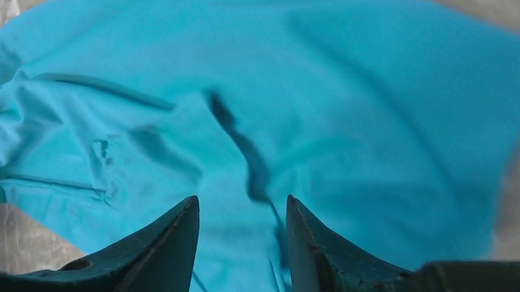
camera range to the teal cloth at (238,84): 217 millimetres
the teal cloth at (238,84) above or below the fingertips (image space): above
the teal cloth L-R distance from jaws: left 5 millimetres
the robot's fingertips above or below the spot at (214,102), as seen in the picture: below
